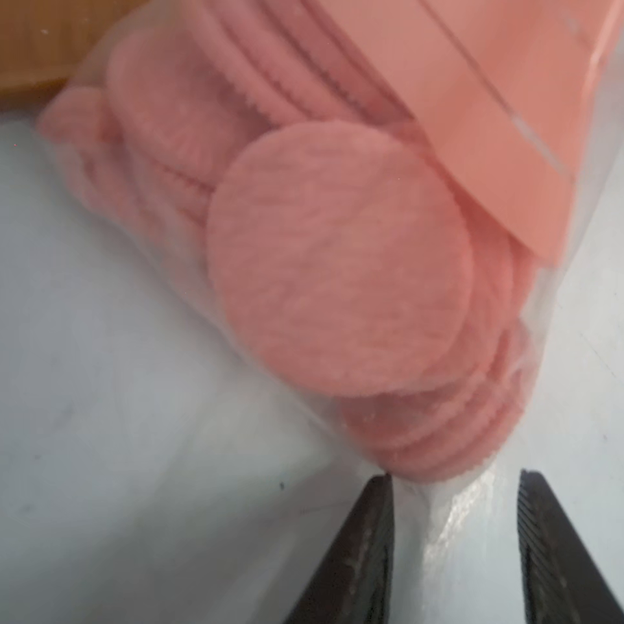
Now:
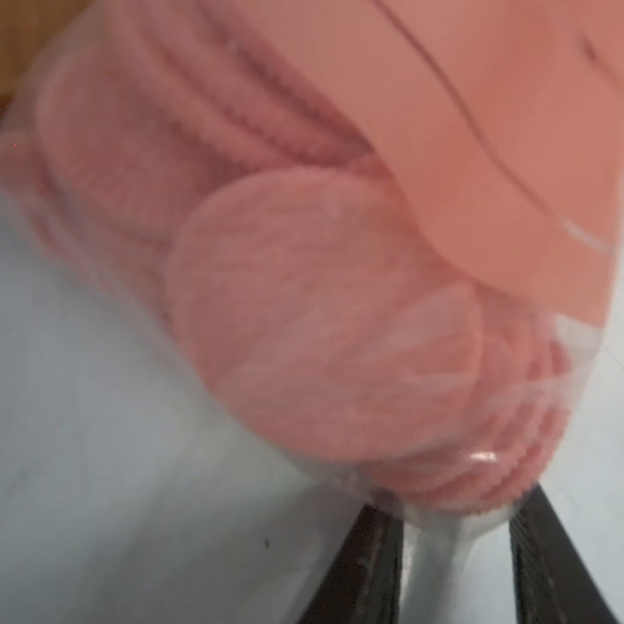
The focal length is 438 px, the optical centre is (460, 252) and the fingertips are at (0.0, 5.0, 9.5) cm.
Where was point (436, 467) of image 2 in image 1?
[418, 416]
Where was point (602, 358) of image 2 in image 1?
[576, 340]
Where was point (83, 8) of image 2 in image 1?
[146, 0]
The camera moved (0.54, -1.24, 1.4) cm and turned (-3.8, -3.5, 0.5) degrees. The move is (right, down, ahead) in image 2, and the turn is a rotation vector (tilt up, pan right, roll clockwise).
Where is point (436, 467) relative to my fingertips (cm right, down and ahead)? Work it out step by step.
In image 1: (418, 416)
Lens distortion: small
Without the rotation = (418, 416) rotated by (3.8, 3.5, -0.5) degrees = (447, 383)
Shift in y = 383 - 467 = -84 px
Pixels from centre = 383 - 252 = 131 px
Depth = (focal length * move down - pixels from centre * move ahead) / shift = (438 * (-1.24) - 131 * 1.4) / (-84) = (-543.12 - 183.4) / (-84) = -726.52 / (-84) = 8.6 cm
Right of the camera ≈ -0.5 cm
Down from the camera ≈ 4.0 cm
From the fingertips = (right, down, depth) - fingertips = (-0.5, 4.0, 8.6) - (0.0, 5.0, 9.5) = (-0.5, -1.0, -0.9) cm
Would the fingertips close on that exact spot? maybe
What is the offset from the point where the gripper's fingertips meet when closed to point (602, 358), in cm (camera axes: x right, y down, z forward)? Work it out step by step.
In image 1: (576, 340)
Lens distortion: small
Without the rotation = (576, 340) rotated by (3.8, 3.5, -0.5) degrees = (604, 310)
Shift in y = 310 - 358 = -48 px
Pixels from centre = 310 - 252 = 58 px
Depth = (focal length * move down - pixels from centre * move ahead) / shift = (438 * (-1.24) - 58 * 1.4) / (-48) = (-543.12 - 81.2) / (-48) = -624.32 / (-48) = 13.0 cm
Right of the camera ≈ 4.2 cm
Down from the camera ≈ 2.9 cm
From the fingertips = (right, down, depth) - fingertips = (4.2, 2.9, 13.0) - (0.0, 5.0, 9.5) = (4.2, -2.1, 3.5) cm
Would the fingertips close on that exact spot? no
